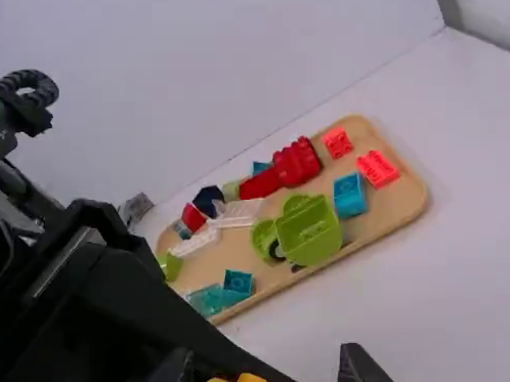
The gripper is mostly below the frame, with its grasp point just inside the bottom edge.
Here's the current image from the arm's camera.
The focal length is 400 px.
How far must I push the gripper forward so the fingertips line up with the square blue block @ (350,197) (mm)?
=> 347 mm
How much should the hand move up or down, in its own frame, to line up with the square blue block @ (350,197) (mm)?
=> 100 mm down
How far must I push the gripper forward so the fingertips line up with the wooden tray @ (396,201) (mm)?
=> 329 mm
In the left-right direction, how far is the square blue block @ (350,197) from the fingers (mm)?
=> 91 mm right
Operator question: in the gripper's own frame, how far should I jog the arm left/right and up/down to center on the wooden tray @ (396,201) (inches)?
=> 5.4 in right, 3.8 in down
